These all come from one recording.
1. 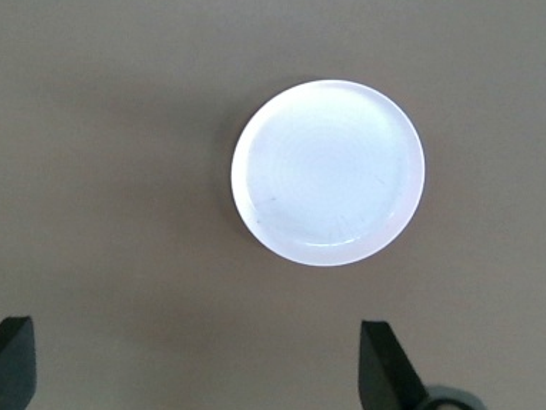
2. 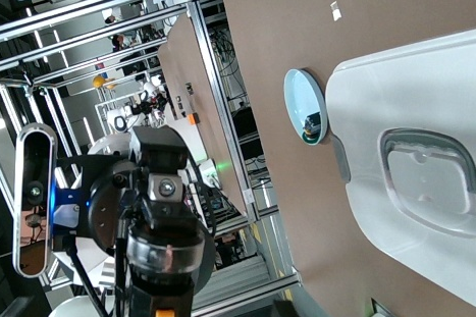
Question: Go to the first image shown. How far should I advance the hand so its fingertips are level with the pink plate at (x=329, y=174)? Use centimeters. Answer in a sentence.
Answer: The pink plate at (x=329, y=174) is 37.5 cm ahead.

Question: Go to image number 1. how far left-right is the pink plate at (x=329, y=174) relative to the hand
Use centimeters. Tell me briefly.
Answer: Looks like 10.2 cm right.

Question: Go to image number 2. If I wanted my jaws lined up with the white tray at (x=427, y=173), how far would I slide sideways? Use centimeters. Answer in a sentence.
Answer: My estimate is 23.3 cm right.

